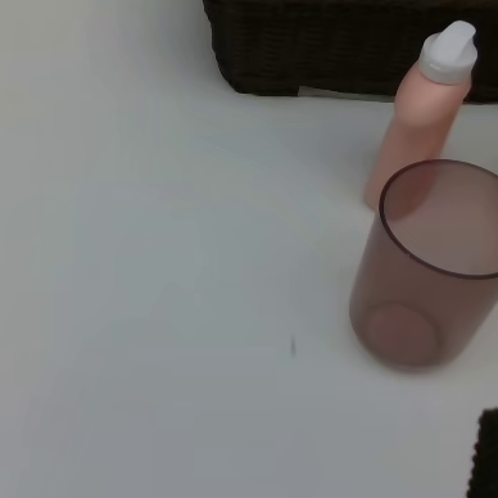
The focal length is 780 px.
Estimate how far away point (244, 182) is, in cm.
48.3
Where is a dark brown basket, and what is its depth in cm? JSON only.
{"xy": [338, 13], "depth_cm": 45.6}
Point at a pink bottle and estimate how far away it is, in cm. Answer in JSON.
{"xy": [431, 93], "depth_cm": 40.3}
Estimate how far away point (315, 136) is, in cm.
50.9
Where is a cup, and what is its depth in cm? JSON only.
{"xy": [452, 238], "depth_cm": 38.0}
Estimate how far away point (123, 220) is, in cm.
46.0
